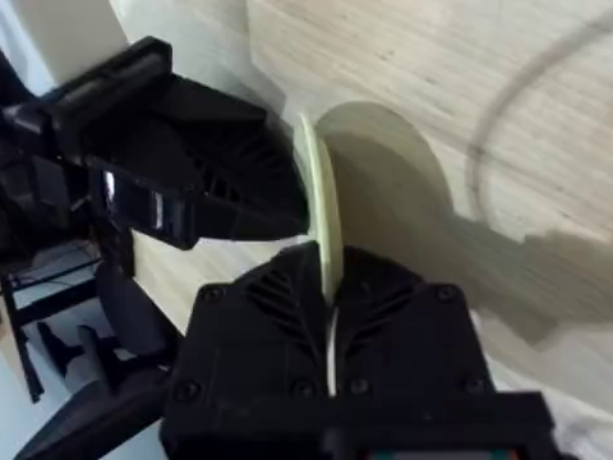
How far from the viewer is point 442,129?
0.195 m

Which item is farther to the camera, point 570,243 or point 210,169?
point 210,169

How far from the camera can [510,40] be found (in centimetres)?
16.4

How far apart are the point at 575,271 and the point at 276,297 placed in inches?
4.54

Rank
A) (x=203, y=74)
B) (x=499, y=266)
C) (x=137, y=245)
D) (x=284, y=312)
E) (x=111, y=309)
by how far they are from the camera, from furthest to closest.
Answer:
(x=111, y=309), (x=137, y=245), (x=203, y=74), (x=499, y=266), (x=284, y=312)

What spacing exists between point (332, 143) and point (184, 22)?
0.137m

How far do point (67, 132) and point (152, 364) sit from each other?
145.2cm

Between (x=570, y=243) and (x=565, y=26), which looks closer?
(x=565, y=26)

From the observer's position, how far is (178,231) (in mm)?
218

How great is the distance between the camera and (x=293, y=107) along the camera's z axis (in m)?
0.255

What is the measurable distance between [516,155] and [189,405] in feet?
0.474

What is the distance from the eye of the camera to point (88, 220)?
0.511 meters

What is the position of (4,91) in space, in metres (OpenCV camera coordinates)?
(-0.147, -0.068, 0.233)

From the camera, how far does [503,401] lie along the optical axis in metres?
0.103

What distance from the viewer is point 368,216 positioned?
0.242m

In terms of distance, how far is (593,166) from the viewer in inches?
6.24

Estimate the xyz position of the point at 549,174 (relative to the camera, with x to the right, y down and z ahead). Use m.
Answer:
(0.090, -0.021, 0.170)

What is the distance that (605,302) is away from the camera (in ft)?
0.561

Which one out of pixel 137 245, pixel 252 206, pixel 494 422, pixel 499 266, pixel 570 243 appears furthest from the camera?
pixel 137 245

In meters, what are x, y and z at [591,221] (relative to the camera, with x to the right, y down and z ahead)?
(0.103, -0.003, 0.165)

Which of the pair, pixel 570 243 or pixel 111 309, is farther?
pixel 111 309

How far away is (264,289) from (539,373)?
0.132 metres
